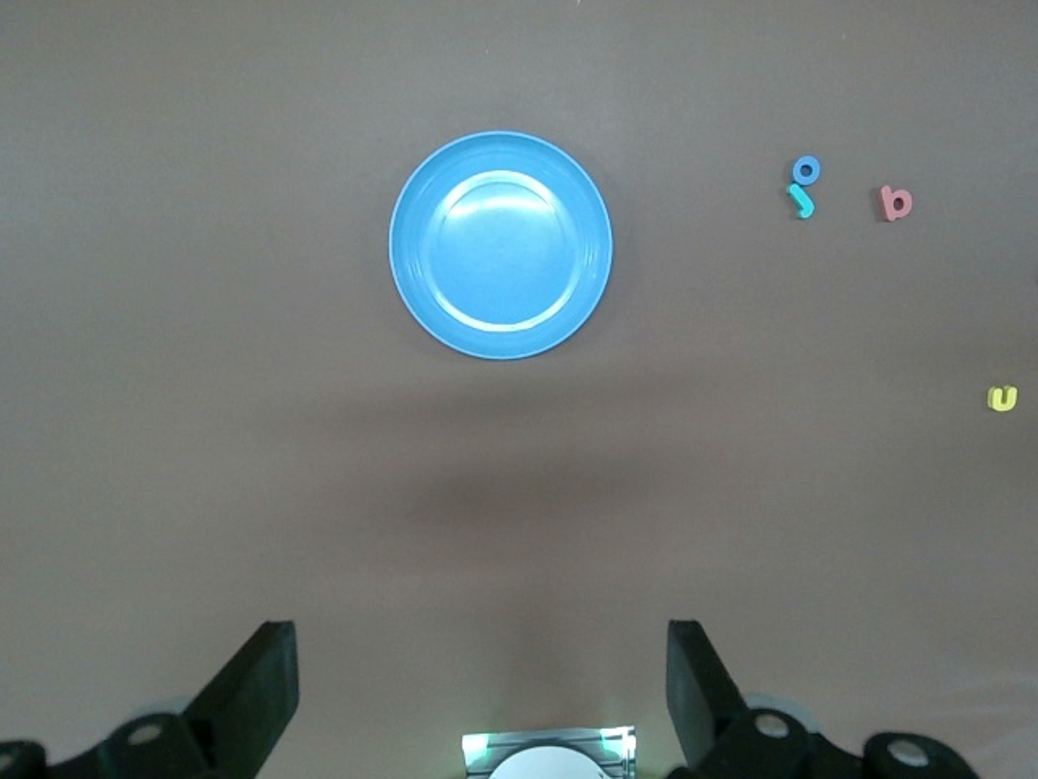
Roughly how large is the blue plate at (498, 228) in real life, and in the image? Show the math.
Actual size ≈ 19.6 cm
Edges: (501, 132), (501, 357)
Apparent size = 357 − 132 = 225 px
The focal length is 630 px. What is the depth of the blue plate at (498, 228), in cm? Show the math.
Distance = focal length × actual size / apparent size = 630 × 19.6 / 225 = 54.9 cm
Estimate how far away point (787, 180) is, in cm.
56.9
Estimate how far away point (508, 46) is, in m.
0.539
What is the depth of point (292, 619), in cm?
65.9
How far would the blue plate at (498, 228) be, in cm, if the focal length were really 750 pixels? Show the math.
Distance = focal length × actual size / apparent size = 750 × 19.6 / 225 = 65.3 cm
